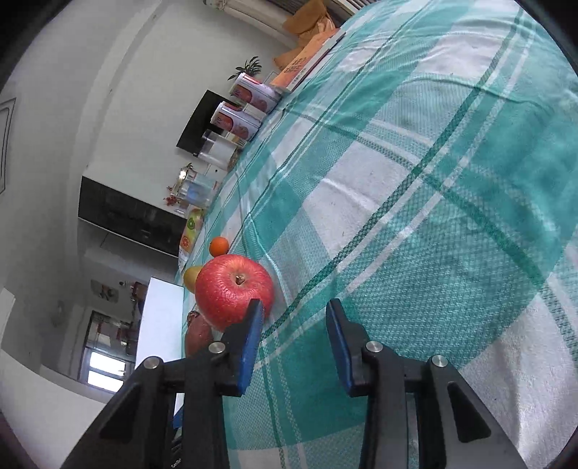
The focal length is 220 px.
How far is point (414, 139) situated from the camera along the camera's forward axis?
11.8 centimetres

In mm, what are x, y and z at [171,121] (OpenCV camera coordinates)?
(-1563, -1640, 2211)

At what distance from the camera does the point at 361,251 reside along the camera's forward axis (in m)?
0.129

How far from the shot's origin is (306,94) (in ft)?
1.024

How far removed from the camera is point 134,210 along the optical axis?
2695 mm

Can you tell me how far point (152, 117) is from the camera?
2.076 metres

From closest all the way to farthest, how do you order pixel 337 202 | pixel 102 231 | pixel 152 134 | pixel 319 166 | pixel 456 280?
pixel 456 280
pixel 337 202
pixel 319 166
pixel 152 134
pixel 102 231

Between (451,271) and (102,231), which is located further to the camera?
(102,231)

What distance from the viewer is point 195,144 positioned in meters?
2.507

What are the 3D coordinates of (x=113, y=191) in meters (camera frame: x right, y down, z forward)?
(-2.595, -0.828, 2.388)

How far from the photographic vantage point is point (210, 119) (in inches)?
92.87

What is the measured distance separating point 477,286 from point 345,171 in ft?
0.428

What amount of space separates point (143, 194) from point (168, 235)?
2.624 ft

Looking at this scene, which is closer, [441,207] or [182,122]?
[441,207]

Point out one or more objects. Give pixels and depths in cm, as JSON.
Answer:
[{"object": "round red apple", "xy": [234, 289], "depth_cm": 15.4}, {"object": "teal-and-white checked tablecloth", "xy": [415, 202], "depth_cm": 10.8}]

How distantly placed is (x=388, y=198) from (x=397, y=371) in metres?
0.098

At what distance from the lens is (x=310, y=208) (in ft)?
0.621

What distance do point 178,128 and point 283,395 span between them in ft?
10.225
